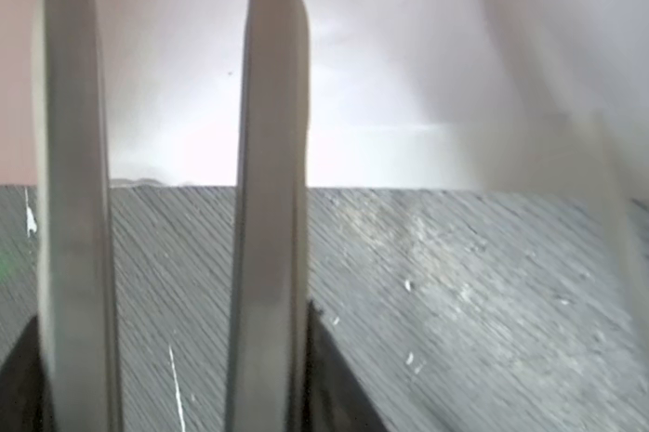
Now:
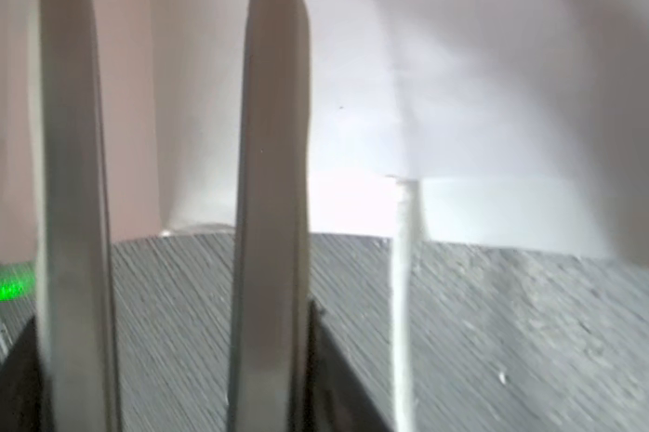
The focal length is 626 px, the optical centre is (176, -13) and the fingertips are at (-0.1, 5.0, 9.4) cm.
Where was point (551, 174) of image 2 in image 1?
[425, 121]
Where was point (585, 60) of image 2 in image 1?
[474, 14]
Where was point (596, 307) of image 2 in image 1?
[471, 229]
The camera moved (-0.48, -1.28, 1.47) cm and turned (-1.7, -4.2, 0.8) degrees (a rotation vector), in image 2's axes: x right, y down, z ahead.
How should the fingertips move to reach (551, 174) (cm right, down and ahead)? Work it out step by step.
Match in image 1: (425, 121)
Lens distortion: small
Without the rotation = (425, 121) rotated by (1.7, 4.2, -0.8) degrees = (480, 102)
Disparity in y = 102 - 174 = -72 px
Pixels from centre = 102 - (-13) = 115 px
Depth = (focal length * move down - pixels from centre * move ahead) / disparity = (626 * (-1.28) - 115 * 1.47) / (-72) = (-801.28 - 169.05) / (-72) = -970.33 / (-72) = 13.5 cm
Right of the camera ~ 8.1 cm
Down from the camera ~ 3.8 cm
From the fingertips = (right, down, depth) - fingertips = (8.1, 3.8, 13.5) - (-0.1, 5.0, 9.4) = (8.2, -1.2, 4.1) cm
Between the fingers? no
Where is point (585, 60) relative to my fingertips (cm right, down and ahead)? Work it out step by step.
Match in image 1: (474, 14)
Lens distortion: small
Without the rotation = (474, 14) rotated by (1.7, 4.2, -0.8) degrees = (532, -9)
Disparity in y = -9 - 60 = -69 px
Pixels from centre = -9 - (-13) = 4 px
Depth = (focal length * move down - pixels from centre * move ahead) / disparity = (626 * (-1.28) - 4 * 1.47) / (-69) = (-801.28 - 5.88) / (-69) = -807.16 / (-69) = 11.7 cm
Right of the camera = (x - centre x) * depth / focal length = (585 - 176) * 11.7 / 626 = 7.6 cm
Down from the camera = (y - centre y) * depth / focal length = (60 - (-13)) * 11.7 / 626 = 1.4 cm
From the fingertips = (right, down, depth) - fingertips = (7.6, 1.4, 11.7) - (-0.1, 5.0, 9.4) = (7.7, -3.6, 2.3) cm
Between the fingers? no
